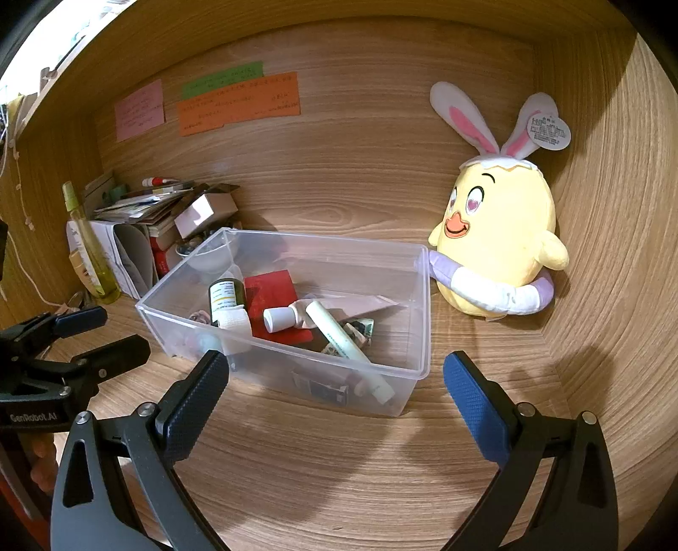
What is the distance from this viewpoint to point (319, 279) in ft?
1.07

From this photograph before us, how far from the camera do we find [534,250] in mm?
183

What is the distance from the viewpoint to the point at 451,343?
251mm

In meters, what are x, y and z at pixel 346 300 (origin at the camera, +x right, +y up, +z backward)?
(0.013, -0.021, -0.282)

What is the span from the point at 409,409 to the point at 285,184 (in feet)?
1.07

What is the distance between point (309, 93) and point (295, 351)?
310mm

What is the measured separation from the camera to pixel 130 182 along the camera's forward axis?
384 millimetres

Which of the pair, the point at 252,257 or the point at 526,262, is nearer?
the point at 526,262

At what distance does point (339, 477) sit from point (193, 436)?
13.8 centimetres

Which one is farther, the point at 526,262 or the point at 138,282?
the point at 138,282

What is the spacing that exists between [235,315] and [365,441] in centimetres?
14.8

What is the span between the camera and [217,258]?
12.41 inches

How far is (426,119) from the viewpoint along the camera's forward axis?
27.1cm

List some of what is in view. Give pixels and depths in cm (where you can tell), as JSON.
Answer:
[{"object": "white label", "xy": [227, 297], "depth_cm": 24.6}, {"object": "red card", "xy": [270, 293], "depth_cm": 27.9}, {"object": "clear plastic bin", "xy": [420, 305]}, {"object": "long pale tube", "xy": [339, 335], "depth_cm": 21.9}]

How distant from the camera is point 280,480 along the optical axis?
151 mm

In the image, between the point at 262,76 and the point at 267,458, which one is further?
the point at 262,76

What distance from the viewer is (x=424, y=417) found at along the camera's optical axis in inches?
7.41

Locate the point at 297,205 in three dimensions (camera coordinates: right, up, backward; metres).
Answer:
(-0.054, 0.113, -0.375)
